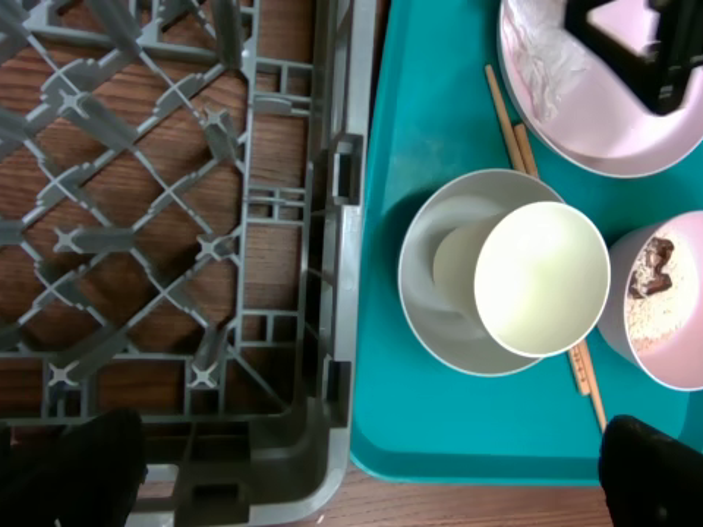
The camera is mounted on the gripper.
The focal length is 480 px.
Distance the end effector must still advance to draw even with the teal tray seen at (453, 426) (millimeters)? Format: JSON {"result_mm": 172}
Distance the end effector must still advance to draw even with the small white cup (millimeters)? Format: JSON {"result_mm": 139}
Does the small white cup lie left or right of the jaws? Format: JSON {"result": "right"}
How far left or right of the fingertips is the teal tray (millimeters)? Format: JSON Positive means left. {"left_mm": -54}
